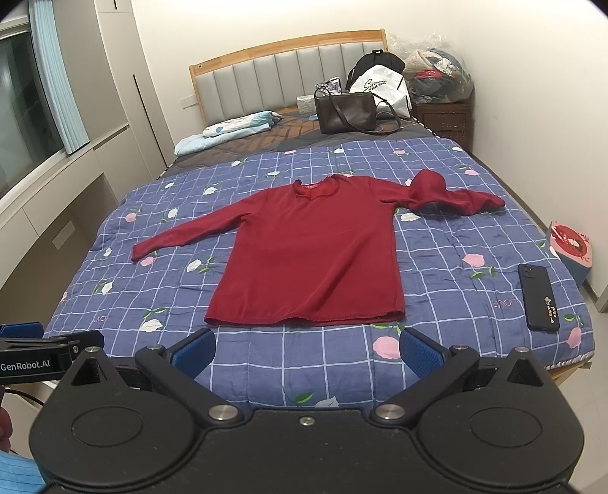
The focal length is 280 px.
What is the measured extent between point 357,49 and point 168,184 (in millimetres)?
1583

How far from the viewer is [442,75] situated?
1.51 metres

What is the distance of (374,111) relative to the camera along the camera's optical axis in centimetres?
123.5

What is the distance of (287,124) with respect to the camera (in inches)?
63.29

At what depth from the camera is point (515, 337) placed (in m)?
0.38

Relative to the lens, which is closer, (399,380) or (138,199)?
(399,380)

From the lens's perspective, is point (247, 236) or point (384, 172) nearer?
point (247, 236)

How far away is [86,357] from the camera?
2.68 inches

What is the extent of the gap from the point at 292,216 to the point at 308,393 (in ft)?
1.54

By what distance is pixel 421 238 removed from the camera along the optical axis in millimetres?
606

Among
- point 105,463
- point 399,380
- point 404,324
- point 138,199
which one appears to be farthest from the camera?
point 138,199

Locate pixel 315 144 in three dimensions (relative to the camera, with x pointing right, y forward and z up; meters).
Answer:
(0.038, 1.232, 0.539)

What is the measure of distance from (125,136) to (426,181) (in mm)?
1982

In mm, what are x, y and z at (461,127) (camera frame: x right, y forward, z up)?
(1200, 1788, 1042)

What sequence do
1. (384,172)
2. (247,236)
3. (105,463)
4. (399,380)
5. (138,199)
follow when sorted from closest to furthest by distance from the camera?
(105,463)
(399,380)
(247,236)
(384,172)
(138,199)

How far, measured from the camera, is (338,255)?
594 mm

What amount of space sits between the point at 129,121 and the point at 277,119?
1131 millimetres

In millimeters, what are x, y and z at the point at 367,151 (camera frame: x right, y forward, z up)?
(228, 1003, 419)

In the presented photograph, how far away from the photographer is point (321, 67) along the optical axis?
1.67 meters

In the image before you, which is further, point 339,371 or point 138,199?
point 138,199

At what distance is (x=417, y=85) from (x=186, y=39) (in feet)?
6.09

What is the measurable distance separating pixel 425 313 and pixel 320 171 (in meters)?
0.63

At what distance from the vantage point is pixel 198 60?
1770 millimetres
